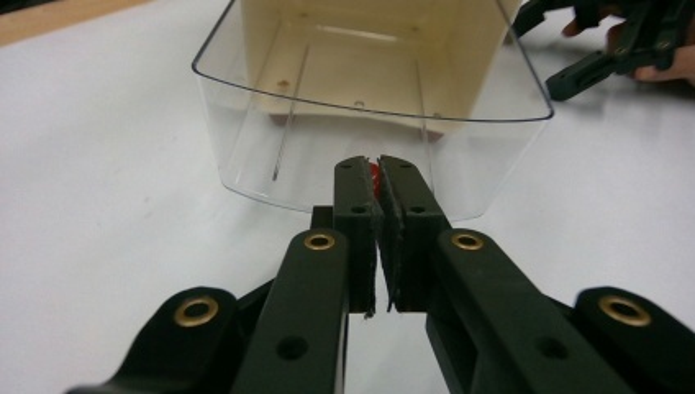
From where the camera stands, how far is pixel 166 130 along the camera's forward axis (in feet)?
0.682

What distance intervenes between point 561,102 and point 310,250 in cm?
29.1

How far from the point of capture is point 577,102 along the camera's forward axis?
11.27 inches

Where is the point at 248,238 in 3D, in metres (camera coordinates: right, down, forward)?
(-0.045, 0.020, 0.165)

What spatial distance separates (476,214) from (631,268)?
3.19 inches

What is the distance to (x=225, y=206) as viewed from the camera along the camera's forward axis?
0.176 m

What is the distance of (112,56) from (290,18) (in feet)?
0.450

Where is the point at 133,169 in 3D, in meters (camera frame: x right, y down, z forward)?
(-0.111, -0.014, 0.185)

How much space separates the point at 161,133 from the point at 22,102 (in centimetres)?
8.8

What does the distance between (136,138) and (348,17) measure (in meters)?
0.195

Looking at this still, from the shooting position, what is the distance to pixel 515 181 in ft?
0.695

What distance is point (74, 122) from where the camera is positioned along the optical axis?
20.4 centimetres

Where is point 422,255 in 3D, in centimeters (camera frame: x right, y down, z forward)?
(1.8, 1.4, 8.3)

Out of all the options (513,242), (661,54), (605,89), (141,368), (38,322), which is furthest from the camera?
(605,89)

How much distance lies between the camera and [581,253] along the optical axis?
0.592ft

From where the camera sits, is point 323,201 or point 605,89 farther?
point 605,89

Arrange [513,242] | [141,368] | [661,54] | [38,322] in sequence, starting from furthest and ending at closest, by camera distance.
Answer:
[661,54] → [513,242] → [38,322] → [141,368]

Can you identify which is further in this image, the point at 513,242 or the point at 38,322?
the point at 513,242

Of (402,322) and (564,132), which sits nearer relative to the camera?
(402,322)

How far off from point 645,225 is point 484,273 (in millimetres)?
197

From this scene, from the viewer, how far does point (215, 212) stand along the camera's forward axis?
172 mm

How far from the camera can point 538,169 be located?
8.75 inches

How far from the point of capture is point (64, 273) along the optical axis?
0.143 meters
